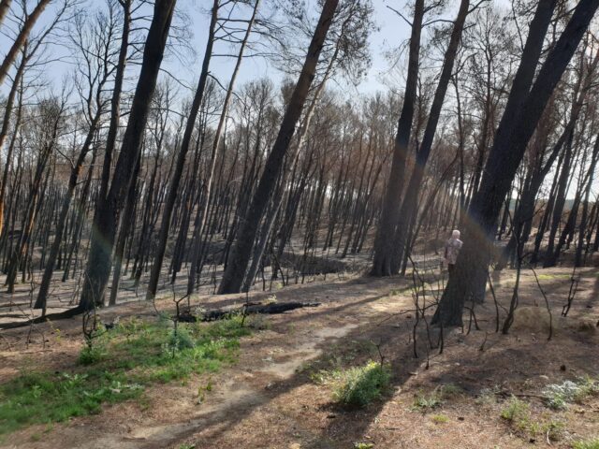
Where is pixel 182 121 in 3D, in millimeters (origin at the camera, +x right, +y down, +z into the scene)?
(-7080, -6234, 26500)

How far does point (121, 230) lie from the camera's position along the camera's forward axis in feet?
44.7

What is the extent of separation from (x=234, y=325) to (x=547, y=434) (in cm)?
433

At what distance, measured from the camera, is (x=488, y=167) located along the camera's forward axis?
641 centimetres

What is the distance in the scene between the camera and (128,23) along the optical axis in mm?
11328

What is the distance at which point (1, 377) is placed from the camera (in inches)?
182

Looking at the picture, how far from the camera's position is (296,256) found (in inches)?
1110

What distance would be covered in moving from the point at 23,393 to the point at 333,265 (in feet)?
74.3

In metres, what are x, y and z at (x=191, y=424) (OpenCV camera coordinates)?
(-0.94, 1.73, 3.81)

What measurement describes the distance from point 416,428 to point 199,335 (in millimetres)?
3436

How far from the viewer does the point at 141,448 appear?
3.39 m

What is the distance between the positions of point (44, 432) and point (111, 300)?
35.7 feet

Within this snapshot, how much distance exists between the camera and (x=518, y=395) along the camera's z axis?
4.20 m

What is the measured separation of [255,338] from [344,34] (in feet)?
31.0

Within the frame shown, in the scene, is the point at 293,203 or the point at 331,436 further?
the point at 293,203

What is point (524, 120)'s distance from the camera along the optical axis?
5.96 meters

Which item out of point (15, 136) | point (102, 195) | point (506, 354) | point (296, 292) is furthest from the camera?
point (15, 136)

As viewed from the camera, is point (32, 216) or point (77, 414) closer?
point (77, 414)

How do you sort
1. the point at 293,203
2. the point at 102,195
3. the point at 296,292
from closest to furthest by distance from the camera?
the point at 102,195 < the point at 296,292 < the point at 293,203

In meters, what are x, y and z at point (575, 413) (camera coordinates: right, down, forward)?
(2.36, 1.62, 3.76)

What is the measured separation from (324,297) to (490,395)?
533 cm

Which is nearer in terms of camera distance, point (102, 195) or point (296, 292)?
point (102, 195)

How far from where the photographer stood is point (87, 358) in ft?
16.3
